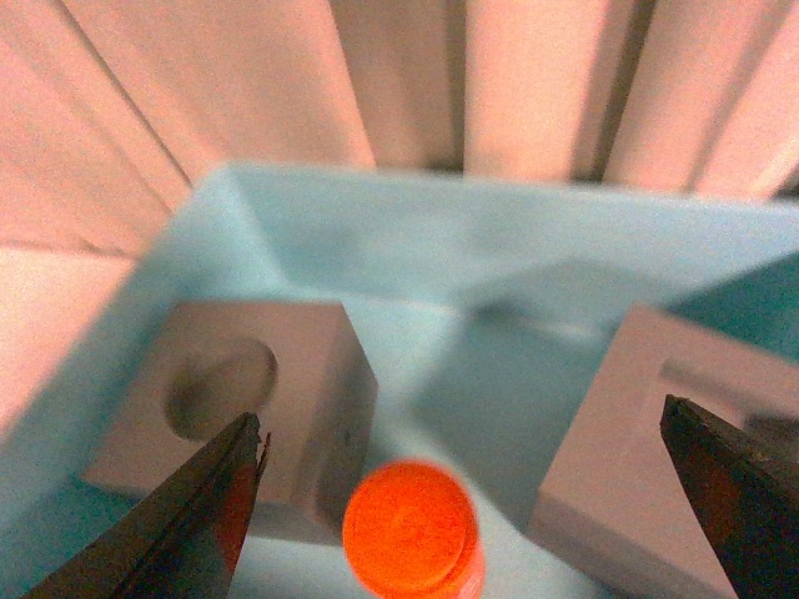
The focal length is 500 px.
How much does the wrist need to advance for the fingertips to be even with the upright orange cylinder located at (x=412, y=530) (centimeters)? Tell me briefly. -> About 2.6 centimetres.
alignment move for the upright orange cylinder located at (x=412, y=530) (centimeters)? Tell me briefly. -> The offset is 0.4 centimetres to the left and 7.2 centimetres down.
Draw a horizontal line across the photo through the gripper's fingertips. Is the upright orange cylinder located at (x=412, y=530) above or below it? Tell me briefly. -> In the photo, the upright orange cylinder located at (x=412, y=530) is below the gripper's fingertips.
